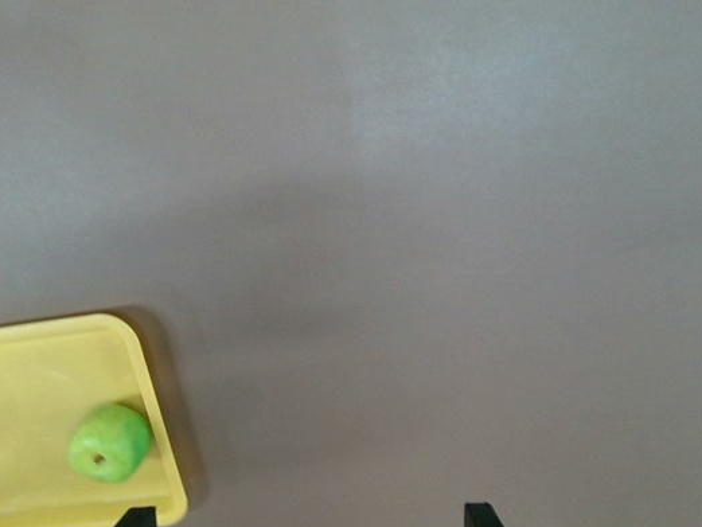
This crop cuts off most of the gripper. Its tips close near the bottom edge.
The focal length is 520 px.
**What is the projected distance from the fingertips to the apple seen at column 110, row 442 along the approach direction in mm? Reply in plain English.**
The forward offset of the apple seen at column 110, row 442 from the gripper's fingertips along the gripper's pointing direction is 356 mm.

**In the left-right direction, how far is the apple seen at column 110, row 442 from the fingers in mm? Reply in plain English.**
Measured left/right from the fingertips, the apple seen at column 110, row 442 sits 225 mm to the left.

